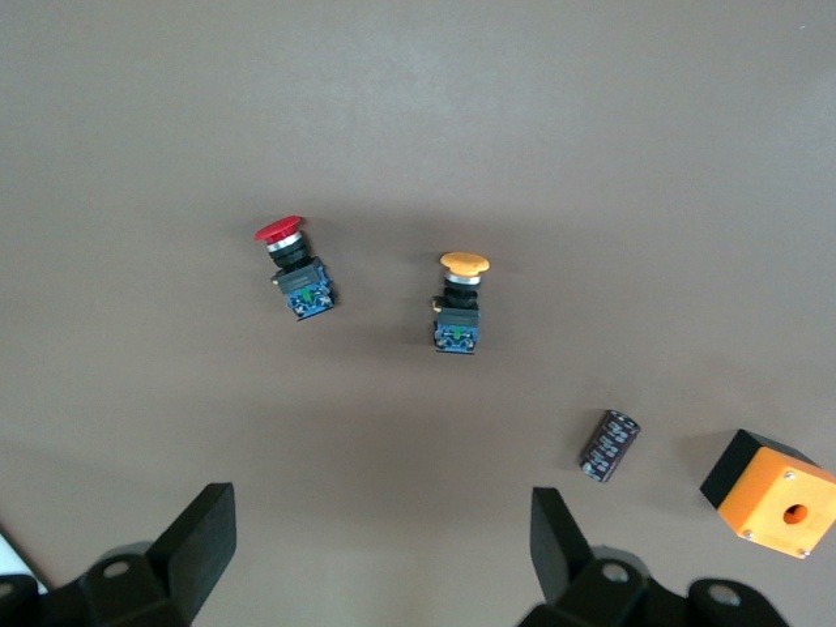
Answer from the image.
Taking depth into account, what's the distance between the small black cylinder at (x=608, y=443) and the orange box at (x=772, y=494)? In inches, please. Number only. 5.5
Estimate the physical length of the small black cylinder from the picture. In inches, please. Number only. 2.6
